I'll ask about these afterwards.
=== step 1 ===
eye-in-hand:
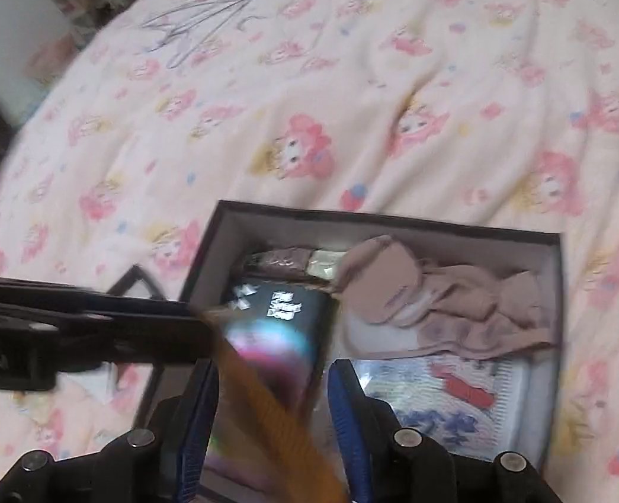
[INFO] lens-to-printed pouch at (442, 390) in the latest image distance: 25.9 cm.
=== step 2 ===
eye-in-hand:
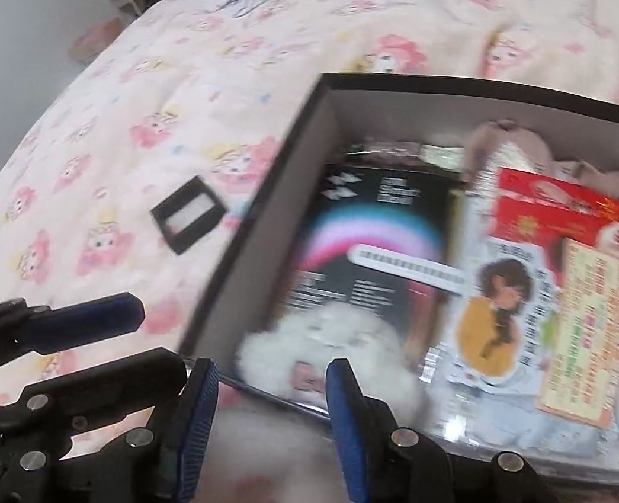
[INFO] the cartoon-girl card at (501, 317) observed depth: 18.4 cm.
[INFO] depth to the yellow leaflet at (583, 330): 16.2 cm.
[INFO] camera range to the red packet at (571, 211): 19.8 cm.
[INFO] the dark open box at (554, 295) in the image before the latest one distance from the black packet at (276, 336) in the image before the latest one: 23.3 cm.
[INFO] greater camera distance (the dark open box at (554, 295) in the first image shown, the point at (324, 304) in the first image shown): The point at (324, 304) in the first image shown.
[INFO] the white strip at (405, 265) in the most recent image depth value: 22.5 cm.
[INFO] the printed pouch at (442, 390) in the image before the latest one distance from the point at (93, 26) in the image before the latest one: 269.2 cm.
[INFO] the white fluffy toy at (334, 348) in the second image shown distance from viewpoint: 16.9 cm.
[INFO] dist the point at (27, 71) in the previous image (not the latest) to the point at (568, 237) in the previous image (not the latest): 247.9 cm.
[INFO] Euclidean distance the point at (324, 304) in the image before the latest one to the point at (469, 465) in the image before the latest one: 25.0 cm.
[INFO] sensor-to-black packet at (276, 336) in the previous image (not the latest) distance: 31.1 cm.
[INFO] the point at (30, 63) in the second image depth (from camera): 139.8 cm.
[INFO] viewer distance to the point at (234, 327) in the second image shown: 19.8 cm.
